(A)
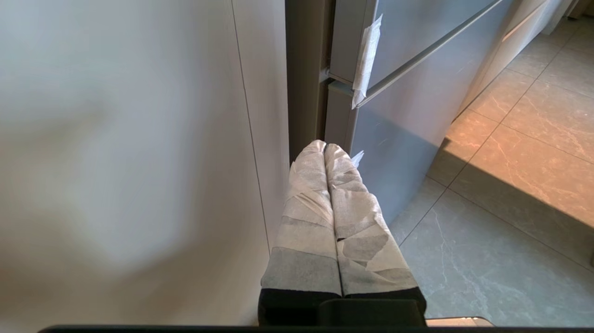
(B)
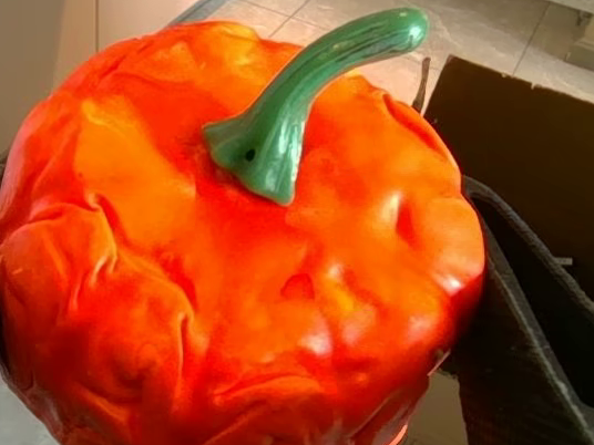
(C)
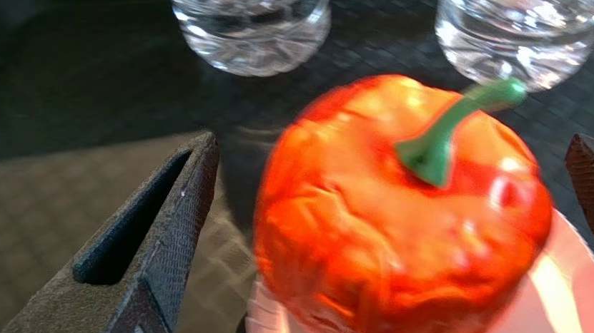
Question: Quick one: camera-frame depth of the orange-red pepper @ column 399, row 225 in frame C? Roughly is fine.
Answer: 9 cm.

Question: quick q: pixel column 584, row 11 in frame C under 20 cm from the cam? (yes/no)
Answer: Yes.

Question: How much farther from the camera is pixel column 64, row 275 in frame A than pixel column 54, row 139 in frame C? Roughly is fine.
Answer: 9 cm.

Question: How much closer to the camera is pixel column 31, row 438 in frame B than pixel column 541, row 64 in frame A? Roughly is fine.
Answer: 93 cm.

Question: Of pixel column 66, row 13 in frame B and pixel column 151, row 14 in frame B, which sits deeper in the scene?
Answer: Pixel column 151, row 14 in frame B.

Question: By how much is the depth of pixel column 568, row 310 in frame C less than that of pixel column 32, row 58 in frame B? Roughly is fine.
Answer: 108 cm.

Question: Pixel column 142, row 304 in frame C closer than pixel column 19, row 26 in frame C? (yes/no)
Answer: Yes.

